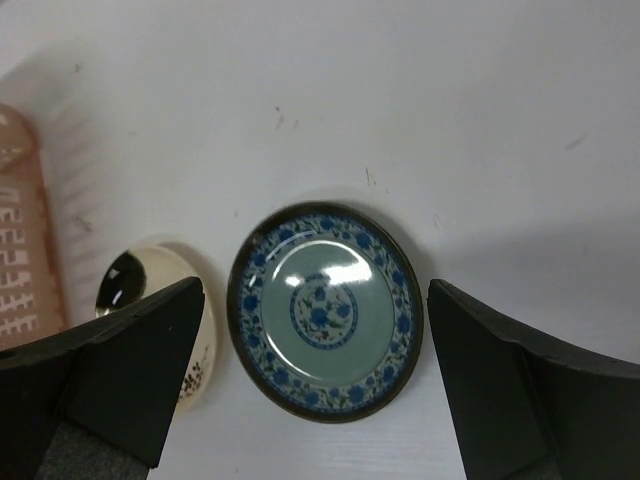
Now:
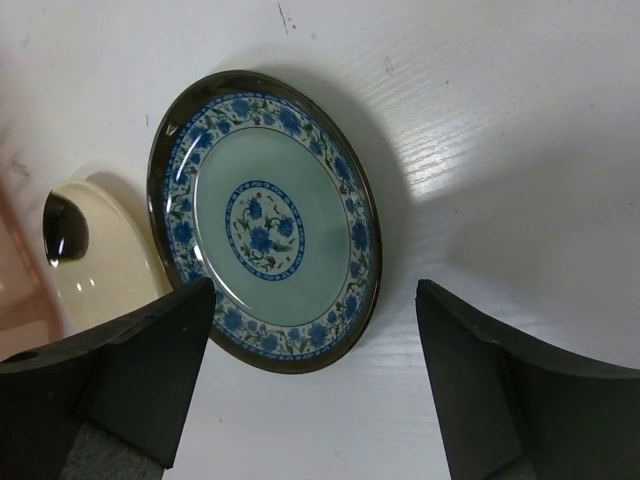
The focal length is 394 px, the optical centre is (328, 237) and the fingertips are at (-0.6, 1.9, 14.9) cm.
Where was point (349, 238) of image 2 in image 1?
[394, 324]
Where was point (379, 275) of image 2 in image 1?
[417, 354]
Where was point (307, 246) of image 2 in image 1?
[358, 326]
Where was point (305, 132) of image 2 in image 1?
[373, 249]
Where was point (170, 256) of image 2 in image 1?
[236, 320]
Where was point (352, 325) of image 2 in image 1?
[389, 387]
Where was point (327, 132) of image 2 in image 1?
[393, 253]
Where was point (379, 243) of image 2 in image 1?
[421, 331]
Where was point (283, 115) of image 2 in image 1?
[359, 235]
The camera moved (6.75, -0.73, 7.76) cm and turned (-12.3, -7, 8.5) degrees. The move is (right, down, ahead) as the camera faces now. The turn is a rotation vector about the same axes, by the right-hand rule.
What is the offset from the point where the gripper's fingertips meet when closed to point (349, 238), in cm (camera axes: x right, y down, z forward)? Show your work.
In image 1: (394, 324)
Lens distortion: small
With the camera's turn undone = (394, 324) rotated by (12.3, 7, -8.5) degrees = (449, 225)
Parallax in x = 449 - 349 = 100 px
Pixels from centre = 449 - 328 = 121 px
Depth = (focal length * move right - pixels from centre * move ahead) / parallax = (394 * 6.75 - 121 * 7.76) / 100 = (2659.5 - 938.96) / 100 = 1720.54 / 100 = 17.2 cm
Right of the camera = (x - centre x) * depth / focal length = (349 - 328) * 17.2 / 394 = 0.9 cm
Down from the camera = (y - centre y) * depth / focal length = (238 - 237) * 17.2 / 394 = 0.0 cm
From the fingertips = (right, down, depth) - fingertips = (0.9, 0.0, 17.2) - (-0.6, 1.9, 14.9) = (1.5, -1.9, 2.3) cm
Between the fingers? no
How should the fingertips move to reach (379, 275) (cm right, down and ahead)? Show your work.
In image 1: (417, 354)
Lens distortion: small
With the camera's turn undone = (417, 354) rotated by (12.3, 7, -8.5) degrees = (475, 251)
Parallax in x = 475 - 379 = 96 px
Pixels from centre = 475 - 328 = 147 px
Depth = (focal length * move right - pixels from centre * move ahead) / parallax = (394 * 6.75 - 147 * 7.76) / 96 = (2659.5 - 1140.72) / 96 = 1518.78 / 96 = 15.8 cm
Right of the camera = (x - centre x) * depth / focal length = (379 - 328) * 15.8 / 394 = 2.0 cm
Down from the camera = (y - centre y) * depth / focal length = (275 - 237) * 15.8 / 394 = 1.5 cm
From the fingertips = (right, down, depth) - fingertips = (2.0, 1.5, 15.8) - (-0.6, 1.9, 14.9) = (2.6, -0.4, 0.9) cm
Between the fingers? maybe
